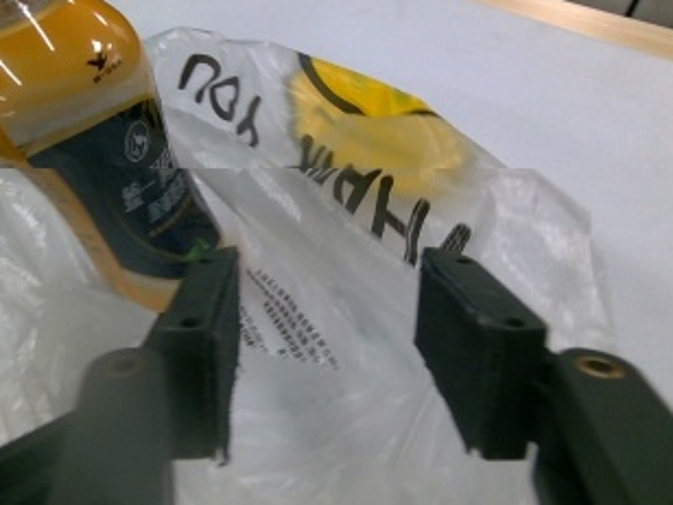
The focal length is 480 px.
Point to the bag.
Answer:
(394,191)

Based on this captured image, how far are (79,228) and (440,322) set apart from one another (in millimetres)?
132

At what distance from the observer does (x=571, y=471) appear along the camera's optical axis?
0.224ft

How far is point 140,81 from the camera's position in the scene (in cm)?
13.8

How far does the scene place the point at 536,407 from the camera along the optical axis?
0.08m

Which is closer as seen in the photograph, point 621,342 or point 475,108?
point 621,342

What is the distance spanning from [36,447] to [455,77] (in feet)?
1.05

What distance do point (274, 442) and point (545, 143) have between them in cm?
21.4

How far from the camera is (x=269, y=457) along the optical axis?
17.6cm

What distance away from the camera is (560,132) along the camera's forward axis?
27.9 cm

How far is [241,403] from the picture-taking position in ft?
0.61

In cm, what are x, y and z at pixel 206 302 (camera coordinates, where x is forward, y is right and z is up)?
(8.1, -2.3, -0.9)

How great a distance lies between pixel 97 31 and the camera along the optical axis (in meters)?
0.12

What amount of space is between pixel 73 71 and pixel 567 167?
0.24 meters

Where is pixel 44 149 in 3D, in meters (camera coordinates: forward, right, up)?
(0.127, -0.083, 0.029)

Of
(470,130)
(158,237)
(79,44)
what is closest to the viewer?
(79,44)

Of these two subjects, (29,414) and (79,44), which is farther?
(29,414)

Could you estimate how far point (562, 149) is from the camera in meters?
0.27
